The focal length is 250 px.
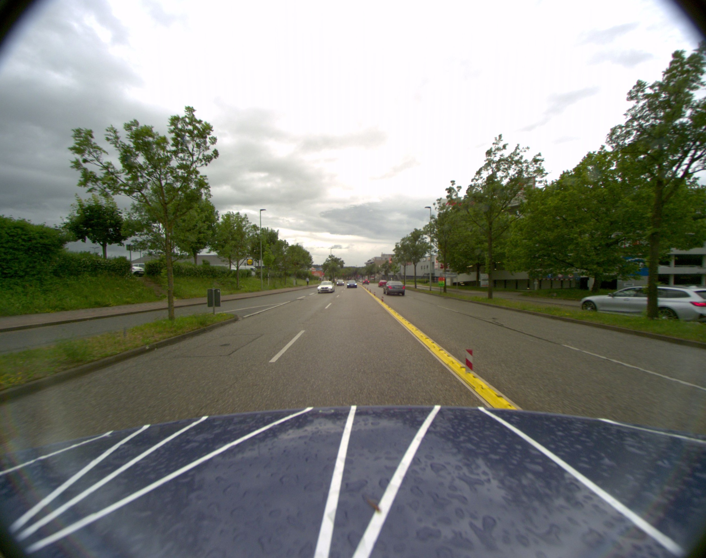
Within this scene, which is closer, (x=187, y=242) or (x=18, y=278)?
(x=18, y=278)

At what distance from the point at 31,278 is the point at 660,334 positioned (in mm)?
23666

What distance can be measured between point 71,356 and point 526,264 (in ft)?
92.2

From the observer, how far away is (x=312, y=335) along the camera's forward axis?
7.58 metres

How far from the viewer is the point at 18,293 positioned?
1062 centimetres

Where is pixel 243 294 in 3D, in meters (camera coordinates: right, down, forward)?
(-11.01, 1.28, 24.59)

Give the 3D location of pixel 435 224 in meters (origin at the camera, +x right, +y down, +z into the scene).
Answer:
(7.78, -5.47, 23.67)

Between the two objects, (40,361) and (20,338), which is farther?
(20,338)

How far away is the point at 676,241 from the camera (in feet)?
58.2

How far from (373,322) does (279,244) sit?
1528 inches

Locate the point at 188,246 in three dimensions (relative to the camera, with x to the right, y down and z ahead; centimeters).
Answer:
(-1325, -284, 1985)

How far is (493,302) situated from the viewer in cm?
1584

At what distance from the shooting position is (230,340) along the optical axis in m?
7.29

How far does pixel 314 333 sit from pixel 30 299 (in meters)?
13.0

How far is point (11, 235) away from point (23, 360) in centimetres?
1055

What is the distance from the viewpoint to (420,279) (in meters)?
72.8

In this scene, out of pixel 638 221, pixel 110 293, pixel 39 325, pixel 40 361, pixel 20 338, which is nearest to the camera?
pixel 40 361

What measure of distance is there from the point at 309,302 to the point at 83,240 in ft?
48.3

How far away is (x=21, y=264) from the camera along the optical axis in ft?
35.9

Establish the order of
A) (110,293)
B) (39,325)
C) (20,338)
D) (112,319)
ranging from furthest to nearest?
1. (110,293)
2. (112,319)
3. (39,325)
4. (20,338)

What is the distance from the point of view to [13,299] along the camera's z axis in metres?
10.2

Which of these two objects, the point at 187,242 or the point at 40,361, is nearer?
the point at 40,361

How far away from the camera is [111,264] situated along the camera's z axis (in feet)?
52.2
